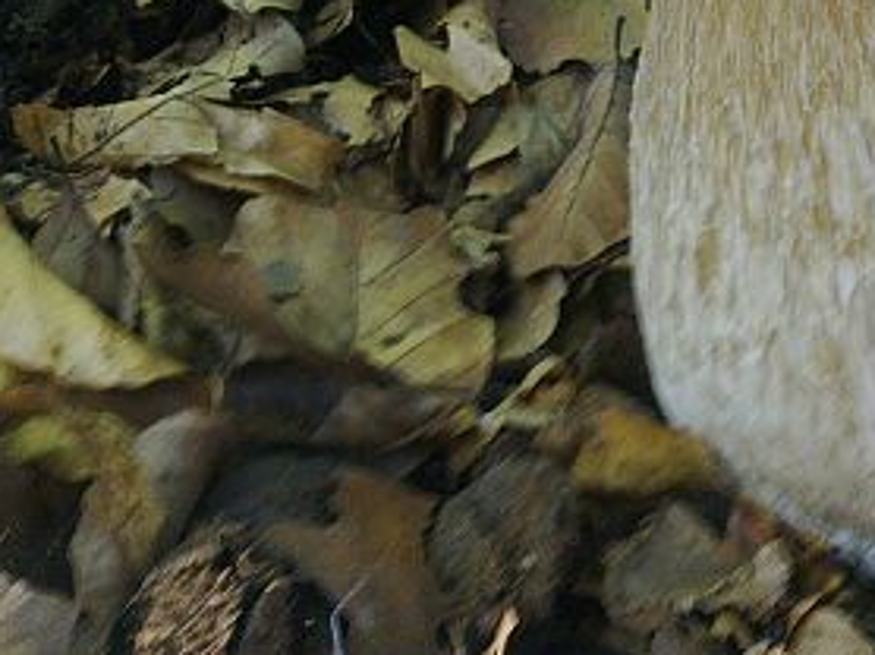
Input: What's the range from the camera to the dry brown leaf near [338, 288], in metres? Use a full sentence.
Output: Looking through the camera, the dry brown leaf near [338, 288] is about 0.365 metres away.
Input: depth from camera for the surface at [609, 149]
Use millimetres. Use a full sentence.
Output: The z-distance from the camera to the surface at [609, 149] is 396 millimetres.
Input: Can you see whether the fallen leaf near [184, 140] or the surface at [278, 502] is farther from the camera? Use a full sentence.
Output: Comparing how far the fallen leaf near [184, 140] and the surface at [278, 502] are from the camera, the farther is the fallen leaf near [184, 140].
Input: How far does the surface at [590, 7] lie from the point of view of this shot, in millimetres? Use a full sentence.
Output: In this image, the depth of the surface at [590, 7] is roughly 442 millimetres.
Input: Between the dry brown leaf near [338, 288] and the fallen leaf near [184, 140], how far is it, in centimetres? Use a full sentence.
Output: The Euclidean distance from the fallen leaf near [184, 140] to the dry brown leaf near [338, 288] measures 4.3 centimetres.
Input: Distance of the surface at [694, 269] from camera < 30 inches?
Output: yes
